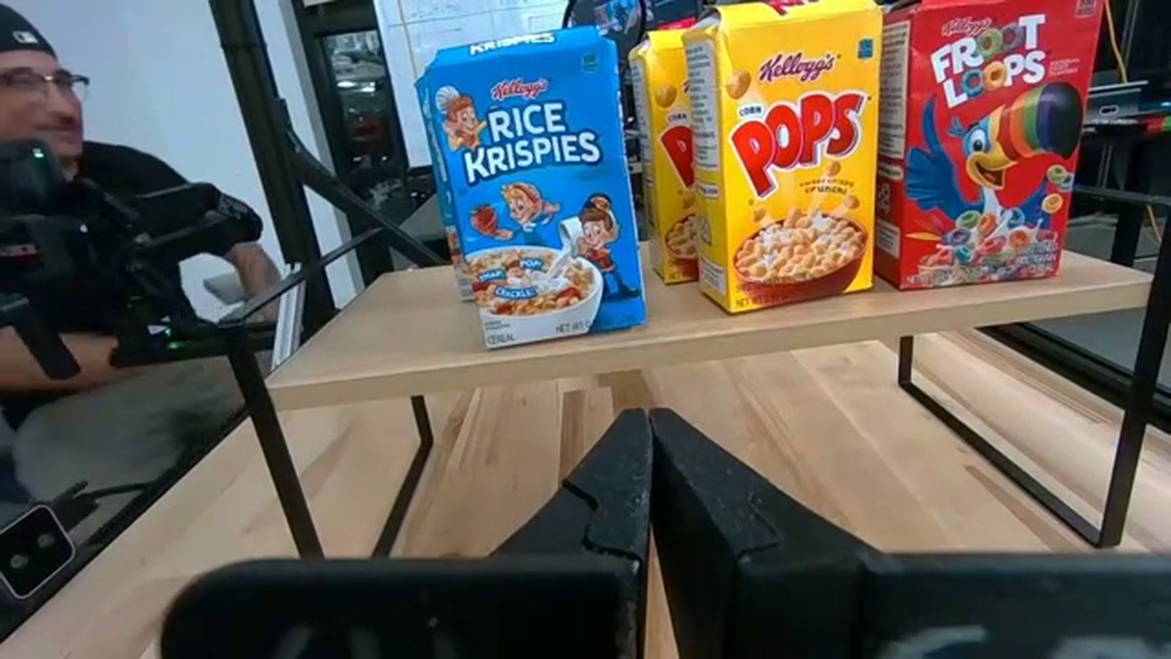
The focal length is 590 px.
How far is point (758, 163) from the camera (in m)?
0.253
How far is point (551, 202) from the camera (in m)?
0.250
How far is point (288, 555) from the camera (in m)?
0.377
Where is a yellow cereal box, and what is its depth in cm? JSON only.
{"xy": [782, 63], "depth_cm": 24.0}
